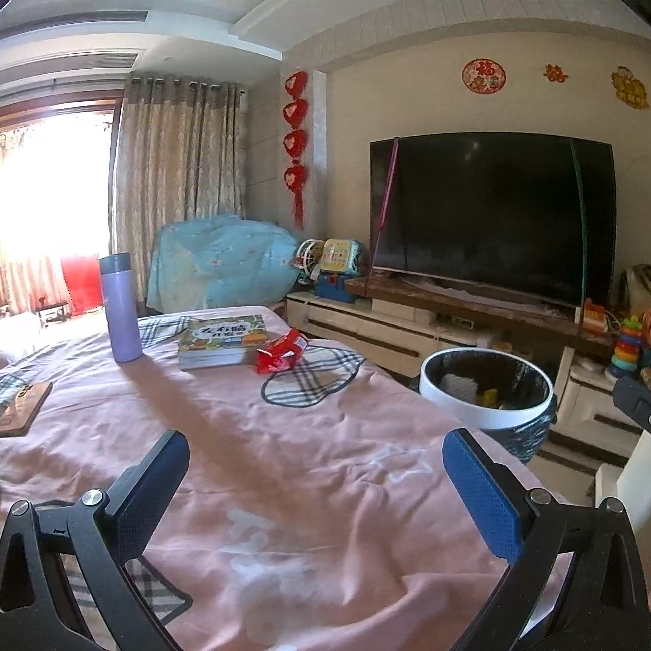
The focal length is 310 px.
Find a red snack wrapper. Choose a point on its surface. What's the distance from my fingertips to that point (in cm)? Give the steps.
Where the fingertips would meet: at (315, 423), depth ≈ 13.1 cm
Red snack wrapper: at (282, 353), depth ≈ 43.1 cm
Ahead = object depth - fingertip depth = 43.1 - 13.1 = 30.0 cm
Right of the fingertips ≈ -4.7 cm
Down from the fingertips ≈ -2.0 cm
Distance = √(ahead² + right² + down²) = √(30.0² + (-4.7)² + (-2.0)²) = 30.4 cm
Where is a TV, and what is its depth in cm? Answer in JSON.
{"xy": [491, 215], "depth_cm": 105.9}
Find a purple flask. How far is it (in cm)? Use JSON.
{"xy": [120, 308], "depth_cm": 46.1}
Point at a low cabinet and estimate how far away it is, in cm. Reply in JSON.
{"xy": [402, 330], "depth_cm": 130.2}
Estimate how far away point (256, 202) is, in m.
2.44
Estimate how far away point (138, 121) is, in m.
1.61
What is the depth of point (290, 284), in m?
1.85
